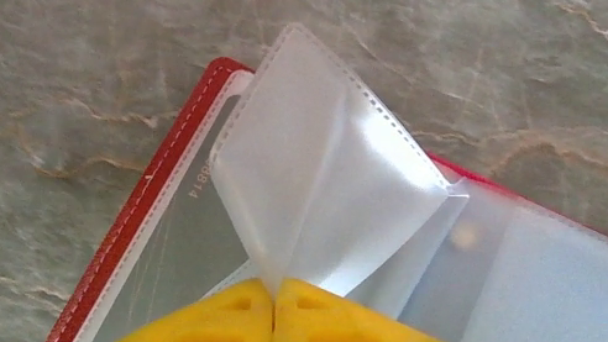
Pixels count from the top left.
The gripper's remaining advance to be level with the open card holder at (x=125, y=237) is 4 centimeters.
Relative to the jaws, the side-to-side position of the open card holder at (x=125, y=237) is 4 centimeters to the left.
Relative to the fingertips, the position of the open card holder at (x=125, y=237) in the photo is higher.
